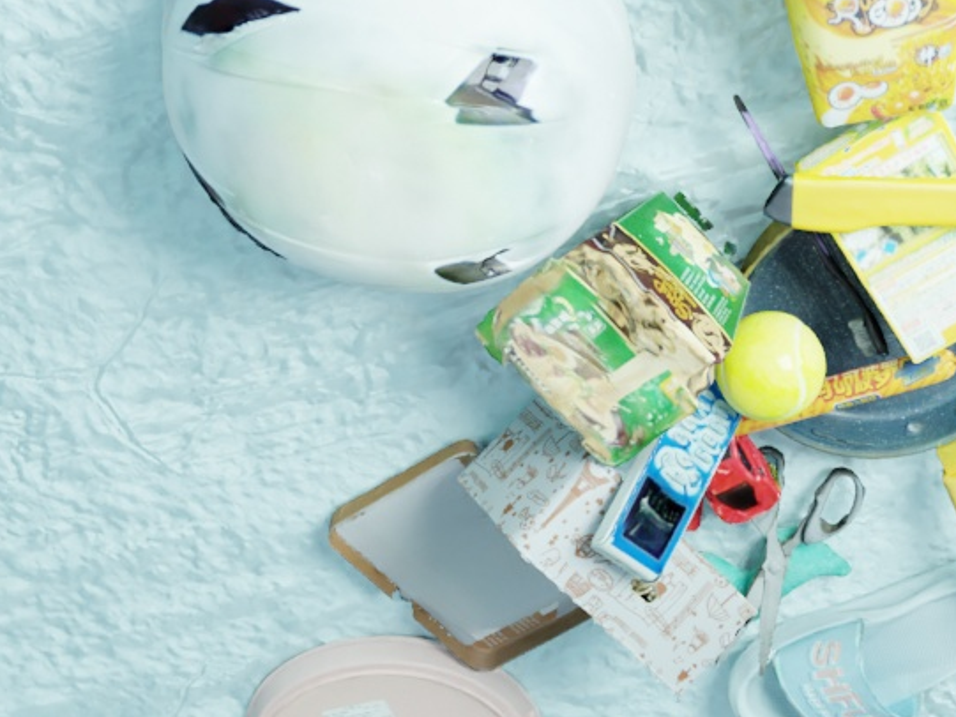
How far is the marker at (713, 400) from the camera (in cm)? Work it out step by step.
Opposite edges: (711, 384), (698, 530)
Actual span parallel to the image plane ≈ 9.8 cm
Apparent span = sqrt((711 - 698)^2 + (530 - 384)^2) = 147 px
Focal length ≈ 1620 px
Distance from the camera = focal length * actual span / apparent span = 1620 * 9.8 / 147 = 108.0 cm
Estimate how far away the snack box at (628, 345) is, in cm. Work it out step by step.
Opposite edges: (541, 399), (726, 254)
Actual span parallel to the image plane ≈ 13.7 cm
Apparent span = sqrt((726 - 541)^2 + (399 - 254)^2) = 235 px
Distance from the camera = focal length * actual span / apparent span = 1620 * 13.7 / 235 = 94.4 cm
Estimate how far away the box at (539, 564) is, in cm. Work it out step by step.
Opposite edges: (426, 458), (680, 691)
Actual span parallel to the image plane ≈ 23.1 cm
Apparent span = sqrt((680 - 426)^2 + (691 - 458)^2) = 345 px
Distance from the camera = focal length * actual span / apparent span = 1620 * 23.1 / 345 = 108.5 cm
